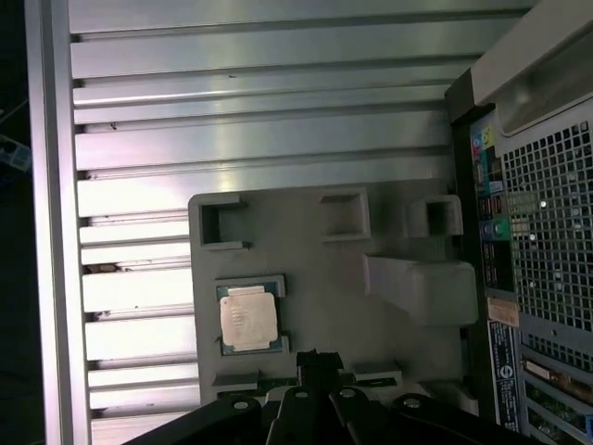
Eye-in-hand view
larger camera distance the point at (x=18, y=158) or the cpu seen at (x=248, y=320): The point at (x=18, y=158).
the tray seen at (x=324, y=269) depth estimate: 30 centimetres.
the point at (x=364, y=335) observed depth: 30 centimetres.
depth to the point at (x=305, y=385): 13 centimetres.
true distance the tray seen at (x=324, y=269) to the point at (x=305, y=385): 17 centimetres.
